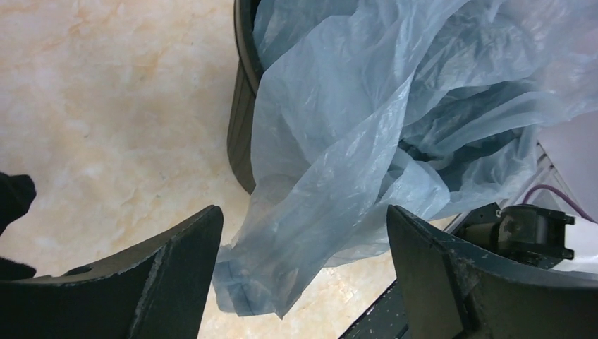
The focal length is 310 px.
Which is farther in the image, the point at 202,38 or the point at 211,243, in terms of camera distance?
the point at 202,38

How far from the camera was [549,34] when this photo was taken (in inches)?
8.06

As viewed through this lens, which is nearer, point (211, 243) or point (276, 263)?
point (211, 243)

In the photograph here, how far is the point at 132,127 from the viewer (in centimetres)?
38.1

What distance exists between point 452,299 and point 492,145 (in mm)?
170

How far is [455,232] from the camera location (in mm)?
518

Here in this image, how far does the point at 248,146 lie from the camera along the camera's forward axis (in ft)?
0.93

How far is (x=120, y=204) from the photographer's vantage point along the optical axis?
35.8cm

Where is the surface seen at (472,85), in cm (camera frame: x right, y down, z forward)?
(11.8, -5.9, 21.2)

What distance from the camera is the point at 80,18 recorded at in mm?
386

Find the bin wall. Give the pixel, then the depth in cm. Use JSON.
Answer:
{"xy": [242, 134], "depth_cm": 27.3}

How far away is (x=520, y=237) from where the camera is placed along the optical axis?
405mm

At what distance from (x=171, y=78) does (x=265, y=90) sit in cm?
32.3

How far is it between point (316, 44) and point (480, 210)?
1.732 ft

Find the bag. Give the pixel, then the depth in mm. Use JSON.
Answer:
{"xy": [331, 162], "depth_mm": 126}

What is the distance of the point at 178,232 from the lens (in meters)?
0.10

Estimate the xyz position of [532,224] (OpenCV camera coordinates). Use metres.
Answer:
(0.304, 0.073, 0.400)

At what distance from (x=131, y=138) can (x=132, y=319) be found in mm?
361
